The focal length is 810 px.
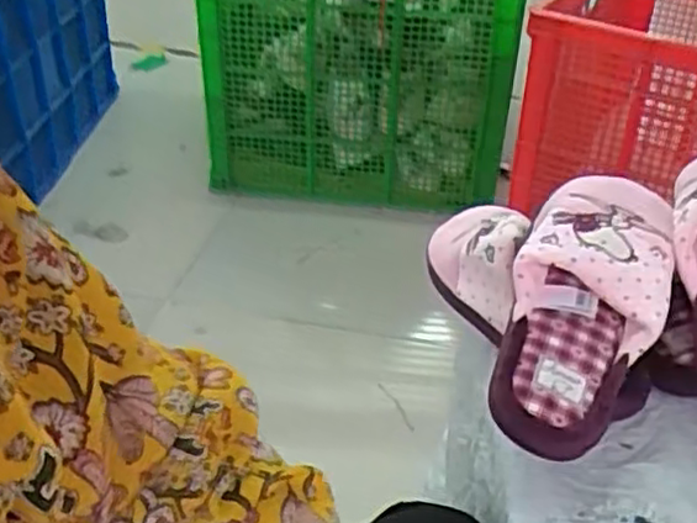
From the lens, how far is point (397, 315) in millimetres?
1410

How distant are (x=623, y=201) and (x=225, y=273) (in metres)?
1.211

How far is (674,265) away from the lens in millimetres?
549

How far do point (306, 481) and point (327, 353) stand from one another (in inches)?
42.60

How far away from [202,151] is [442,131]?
2.005 feet

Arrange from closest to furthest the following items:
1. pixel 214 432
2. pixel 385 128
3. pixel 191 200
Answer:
pixel 214 432 < pixel 385 128 < pixel 191 200

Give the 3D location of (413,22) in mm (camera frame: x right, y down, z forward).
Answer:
(121, -441, 1494)

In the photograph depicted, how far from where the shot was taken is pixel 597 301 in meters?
0.531

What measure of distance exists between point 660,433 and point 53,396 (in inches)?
16.68

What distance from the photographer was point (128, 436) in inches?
11.43

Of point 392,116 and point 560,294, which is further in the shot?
point 392,116

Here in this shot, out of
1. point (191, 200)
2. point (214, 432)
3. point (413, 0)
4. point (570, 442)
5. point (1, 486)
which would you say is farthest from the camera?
point (191, 200)

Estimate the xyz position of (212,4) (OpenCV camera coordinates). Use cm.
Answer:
(-24.5, -46.5, 148.2)

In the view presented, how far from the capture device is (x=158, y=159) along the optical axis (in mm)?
2001

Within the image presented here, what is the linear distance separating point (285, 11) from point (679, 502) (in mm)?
1213

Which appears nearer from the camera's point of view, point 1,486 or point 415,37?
point 1,486

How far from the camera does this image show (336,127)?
1.630 meters

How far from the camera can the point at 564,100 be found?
4.442 feet

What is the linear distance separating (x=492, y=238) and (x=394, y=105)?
3.368ft

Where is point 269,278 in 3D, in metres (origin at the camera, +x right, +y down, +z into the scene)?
(-0.153, 0.032, 1.590)

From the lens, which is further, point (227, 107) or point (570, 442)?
point (227, 107)

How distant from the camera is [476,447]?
0.598m

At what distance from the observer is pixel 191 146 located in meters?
1.931
